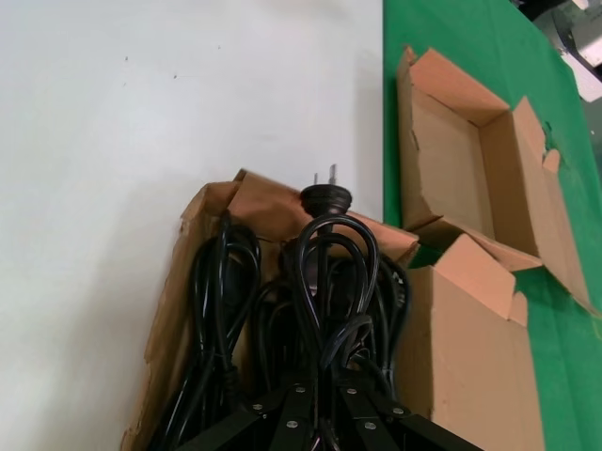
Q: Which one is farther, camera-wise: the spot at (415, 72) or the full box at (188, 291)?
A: It would be the spot at (415, 72).
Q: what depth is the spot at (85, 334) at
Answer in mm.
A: Maybe 223 millimetres.
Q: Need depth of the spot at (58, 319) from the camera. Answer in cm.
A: It's roughly 22 centimetres from the lens.
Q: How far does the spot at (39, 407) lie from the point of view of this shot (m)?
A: Looks like 0.20 metres.
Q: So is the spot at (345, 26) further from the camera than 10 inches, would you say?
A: yep
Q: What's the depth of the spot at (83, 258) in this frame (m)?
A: The depth is 0.24 metres.
